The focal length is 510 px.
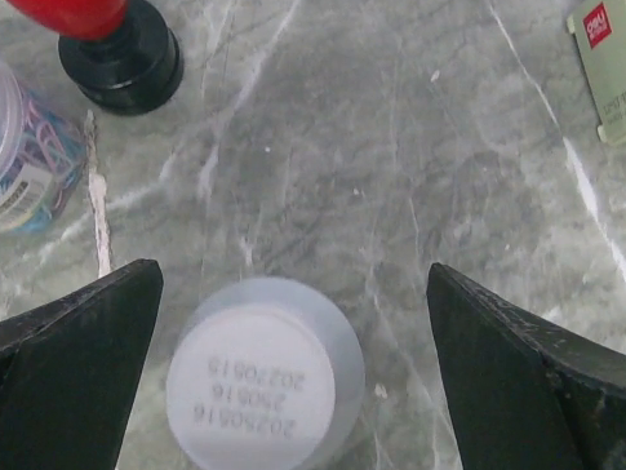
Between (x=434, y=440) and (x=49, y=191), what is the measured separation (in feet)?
0.522

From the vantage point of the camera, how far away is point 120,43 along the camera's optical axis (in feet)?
0.555

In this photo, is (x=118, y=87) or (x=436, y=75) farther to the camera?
(x=436, y=75)

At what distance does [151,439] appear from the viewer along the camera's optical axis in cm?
17.7

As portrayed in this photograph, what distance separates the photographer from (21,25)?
0.662 feet

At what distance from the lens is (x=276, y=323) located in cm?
8.5

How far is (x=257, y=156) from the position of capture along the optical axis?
7.62 inches

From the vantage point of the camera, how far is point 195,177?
19.2cm

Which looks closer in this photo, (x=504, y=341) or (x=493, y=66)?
(x=504, y=341)

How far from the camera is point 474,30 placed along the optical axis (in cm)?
20.2

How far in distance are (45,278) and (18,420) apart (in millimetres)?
119

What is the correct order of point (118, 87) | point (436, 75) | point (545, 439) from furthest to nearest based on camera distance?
point (436, 75), point (118, 87), point (545, 439)

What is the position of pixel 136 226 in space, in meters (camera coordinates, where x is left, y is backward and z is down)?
(0.066, -0.189, -0.003)

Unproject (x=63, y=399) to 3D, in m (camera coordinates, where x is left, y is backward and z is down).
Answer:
(0.046, -0.094, 0.030)

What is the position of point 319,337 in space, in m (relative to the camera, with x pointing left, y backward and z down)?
(-0.001, -0.086, 0.017)

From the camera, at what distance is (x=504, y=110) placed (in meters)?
0.197

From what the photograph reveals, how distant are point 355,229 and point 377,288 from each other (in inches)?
0.92

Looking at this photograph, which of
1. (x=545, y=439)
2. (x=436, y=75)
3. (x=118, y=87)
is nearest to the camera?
(x=545, y=439)

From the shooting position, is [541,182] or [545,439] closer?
[545,439]

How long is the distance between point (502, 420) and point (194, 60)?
170 mm

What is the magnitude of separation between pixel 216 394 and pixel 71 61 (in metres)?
0.144

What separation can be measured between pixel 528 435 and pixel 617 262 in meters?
0.128

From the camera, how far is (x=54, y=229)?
0.619 feet
